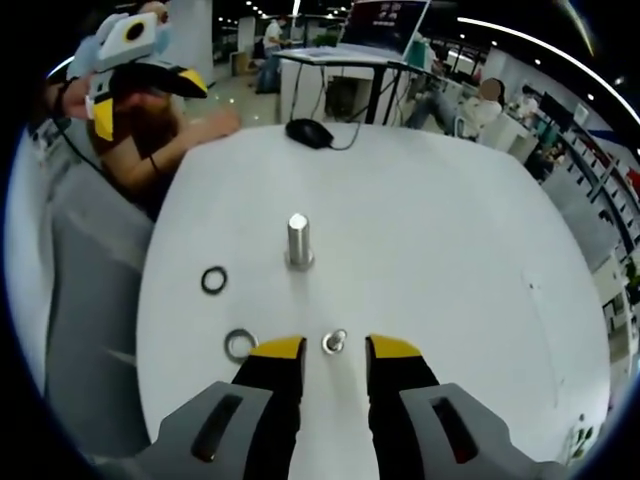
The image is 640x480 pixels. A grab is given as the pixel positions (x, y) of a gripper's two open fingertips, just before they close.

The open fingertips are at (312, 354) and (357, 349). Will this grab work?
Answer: No

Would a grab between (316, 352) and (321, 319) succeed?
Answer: No

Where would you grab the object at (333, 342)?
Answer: [[315, 360], [353, 319]]

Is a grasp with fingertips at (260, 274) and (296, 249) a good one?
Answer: No

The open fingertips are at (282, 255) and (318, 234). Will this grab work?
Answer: Yes

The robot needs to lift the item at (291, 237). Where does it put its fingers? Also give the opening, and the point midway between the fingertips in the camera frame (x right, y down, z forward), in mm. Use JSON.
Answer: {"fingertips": [[281, 240], [316, 241]], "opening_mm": 34, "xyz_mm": [-29, -3, 206]}

